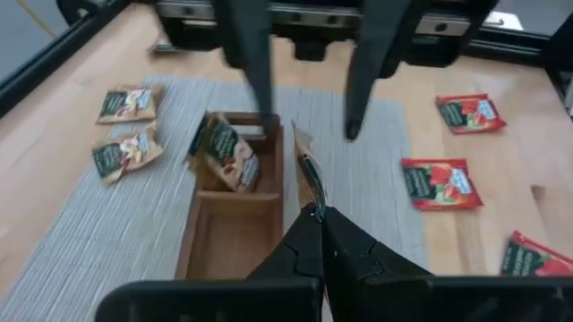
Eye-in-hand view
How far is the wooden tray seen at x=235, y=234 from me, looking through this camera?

Roughly 26.9 cm

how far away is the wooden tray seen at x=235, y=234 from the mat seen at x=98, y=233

Roughly 12.9 cm

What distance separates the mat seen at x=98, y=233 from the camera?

Roughly 27.1 cm

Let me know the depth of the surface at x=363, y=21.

Roughly 14.0 cm

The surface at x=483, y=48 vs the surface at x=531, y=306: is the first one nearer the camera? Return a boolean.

False

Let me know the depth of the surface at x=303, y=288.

Roughly 3.4 cm

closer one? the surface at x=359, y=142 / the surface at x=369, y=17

The surface at x=369, y=17

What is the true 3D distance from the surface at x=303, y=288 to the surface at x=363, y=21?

Roughly 13.9 cm

